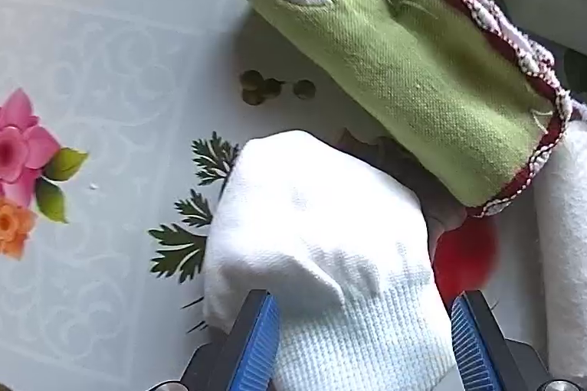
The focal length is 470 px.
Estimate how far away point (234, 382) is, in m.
0.083
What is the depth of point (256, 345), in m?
0.099
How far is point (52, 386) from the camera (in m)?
0.130
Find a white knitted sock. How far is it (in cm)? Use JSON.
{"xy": [315, 227], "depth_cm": 12.8}
